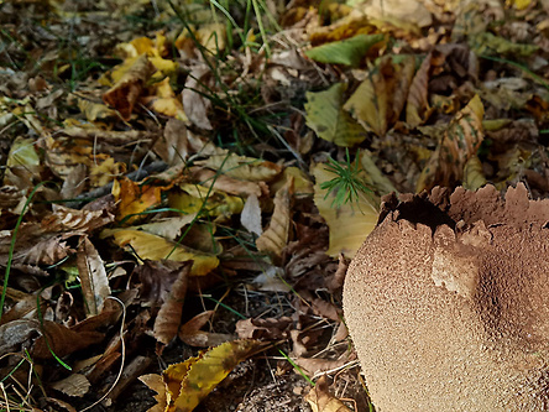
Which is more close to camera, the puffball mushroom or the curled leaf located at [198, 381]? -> The puffball mushroom.
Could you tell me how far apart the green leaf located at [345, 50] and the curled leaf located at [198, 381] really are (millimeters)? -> 276 millimetres.
